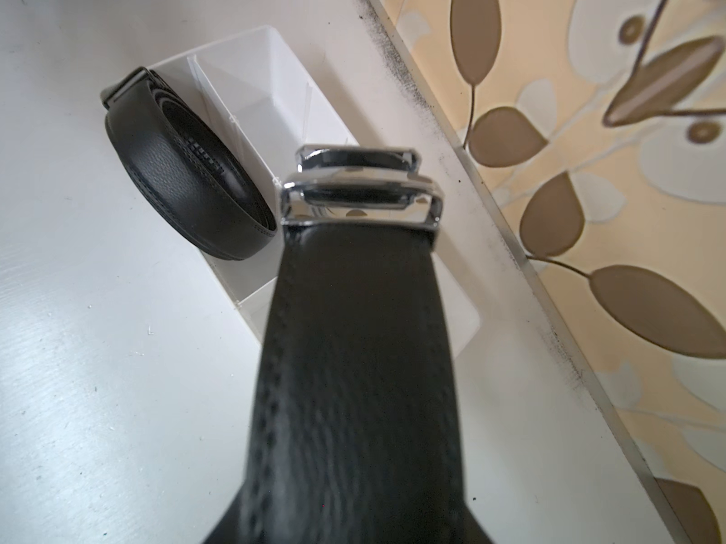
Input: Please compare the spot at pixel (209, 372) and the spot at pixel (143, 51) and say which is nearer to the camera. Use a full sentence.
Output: Checking the spot at pixel (209, 372) against the spot at pixel (143, 51), the one with less depth is the spot at pixel (209, 372).
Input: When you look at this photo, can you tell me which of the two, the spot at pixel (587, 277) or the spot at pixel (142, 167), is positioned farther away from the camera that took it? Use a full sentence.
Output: Comparing the spot at pixel (142, 167) and the spot at pixel (587, 277), the more distant object is the spot at pixel (587, 277).
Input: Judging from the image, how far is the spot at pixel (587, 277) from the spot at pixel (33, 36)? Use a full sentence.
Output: The distance from the spot at pixel (587, 277) to the spot at pixel (33, 36) is 0.639 meters.
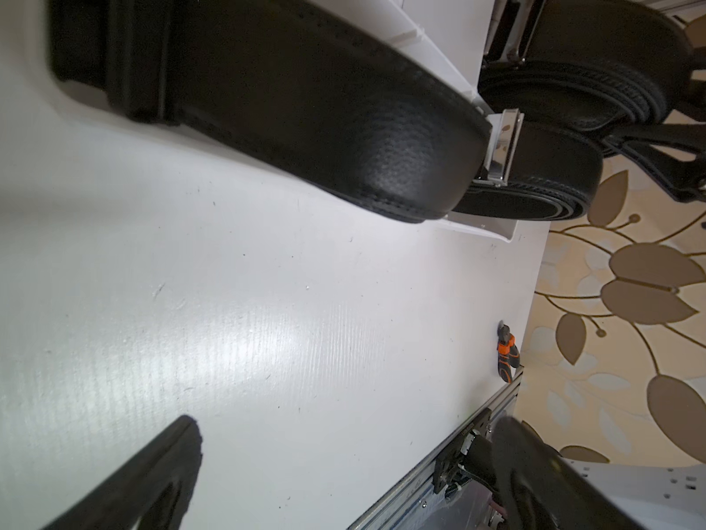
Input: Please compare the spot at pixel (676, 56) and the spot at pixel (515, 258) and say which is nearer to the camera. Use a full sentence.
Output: Checking the spot at pixel (676, 56) against the spot at pixel (515, 258), the one with less depth is the spot at pixel (676, 56).
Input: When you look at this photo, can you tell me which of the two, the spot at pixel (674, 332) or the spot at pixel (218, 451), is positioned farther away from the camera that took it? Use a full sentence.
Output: Comparing the spot at pixel (218, 451) and the spot at pixel (674, 332), the more distant object is the spot at pixel (674, 332).
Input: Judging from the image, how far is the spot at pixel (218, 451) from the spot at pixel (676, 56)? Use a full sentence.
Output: The distance from the spot at pixel (218, 451) to the spot at pixel (676, 56) is 0.385 meters.
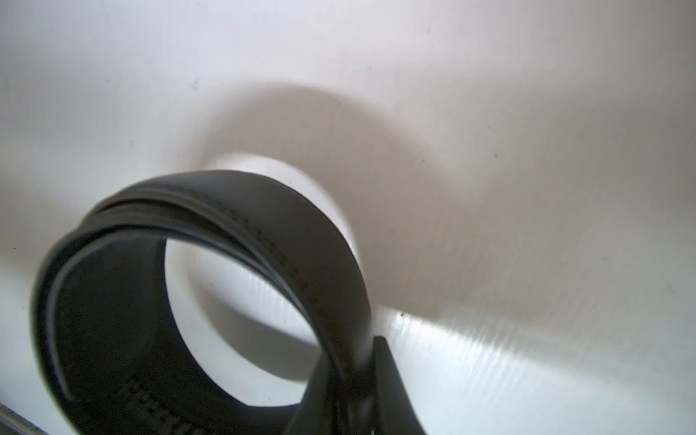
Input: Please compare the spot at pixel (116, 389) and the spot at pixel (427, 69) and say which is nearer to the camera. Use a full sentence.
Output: Checking the spot at pixel (116, 389) against the spot at pixel (427, 69), the one with less depth is the spot at pixel (427, 69).
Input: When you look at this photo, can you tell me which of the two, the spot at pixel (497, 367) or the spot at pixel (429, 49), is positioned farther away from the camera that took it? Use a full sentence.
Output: Comparing the spot at pixel (429, 49) and the spot at pixel (497, 367), the more distant object is the spot at pixel (497, 367).
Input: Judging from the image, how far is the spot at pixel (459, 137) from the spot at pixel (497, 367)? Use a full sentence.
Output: The distance from the spot at pixel (459, 137) to the spot at pixel (497, 367) is 0.098 meters.
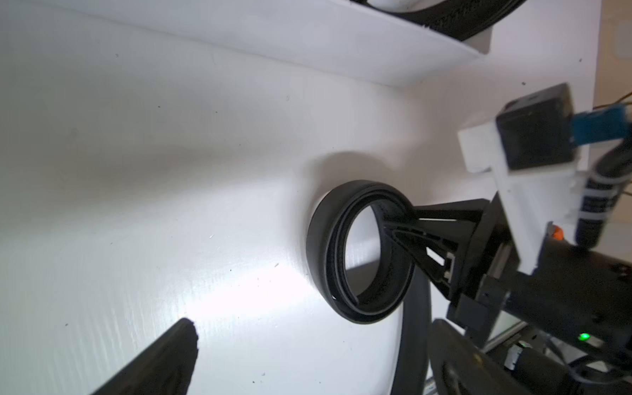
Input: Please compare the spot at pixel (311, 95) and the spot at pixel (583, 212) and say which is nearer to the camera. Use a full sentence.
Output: Checking the spot at pixel (311, 95) against the spot at pixel (583, 212), the one with less depth is the spot at pixel (583, 212).
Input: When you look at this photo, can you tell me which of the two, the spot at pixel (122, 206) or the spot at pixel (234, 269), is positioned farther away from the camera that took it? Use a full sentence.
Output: Comparing the spot at pixel (234, 269) and the spot at pixel (122, 206), the more distant object is the spot at pixel (234, 269).
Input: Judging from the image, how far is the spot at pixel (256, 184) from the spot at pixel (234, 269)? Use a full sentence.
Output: The distance from the spot at pixel (256, 184) to the spot at pixel (234, 269) is 0.065 meters.
